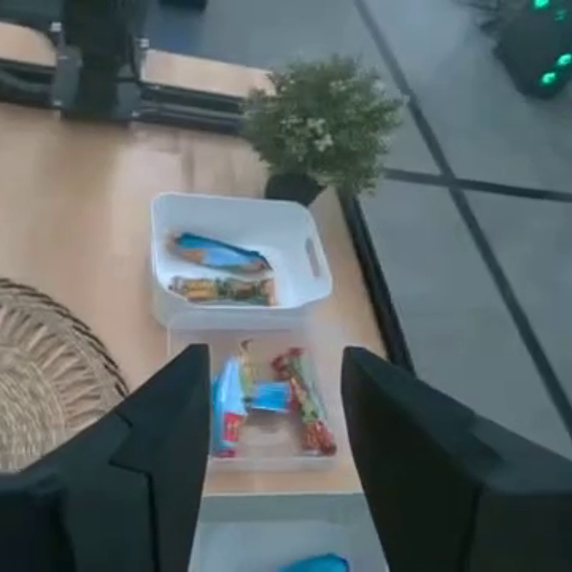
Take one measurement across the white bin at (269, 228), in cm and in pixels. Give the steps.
Actual size: about 15.4 cm
Opposite edges: (241, 199), (241, 328)
Apparent size = 328 - 199 = 129 px
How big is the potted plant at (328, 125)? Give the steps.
Actual size: about 17.9 cm
Opposite edges: (253, 145), (401, 107)
Apparent size = sqrt((401 - 253)^2 + (145 - 107)^2) = 153 px
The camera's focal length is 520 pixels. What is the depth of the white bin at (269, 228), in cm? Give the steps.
Distance from the camera = focal length * actual size / apparent size = 520 * 15.4 / 129 = 62.1 cm
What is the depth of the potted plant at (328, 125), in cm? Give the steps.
Distance from the camera = focal length * actual size / apparent size = 520 * 17.9 / 153 = 60.8 cm
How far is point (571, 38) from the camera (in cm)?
300.6
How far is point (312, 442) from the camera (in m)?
0.534
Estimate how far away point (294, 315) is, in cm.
58.3
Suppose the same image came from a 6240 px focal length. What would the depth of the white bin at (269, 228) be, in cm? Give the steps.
Distance from the camera = focal length * actual size / apparent size = 6240 * 15.4 / 129 = 744.9 cm
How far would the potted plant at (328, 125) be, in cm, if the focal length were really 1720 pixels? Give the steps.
Distance from the camera = focal length * actual size / apparent size = 1720 * 17.9 / 153 = 201.2 cm
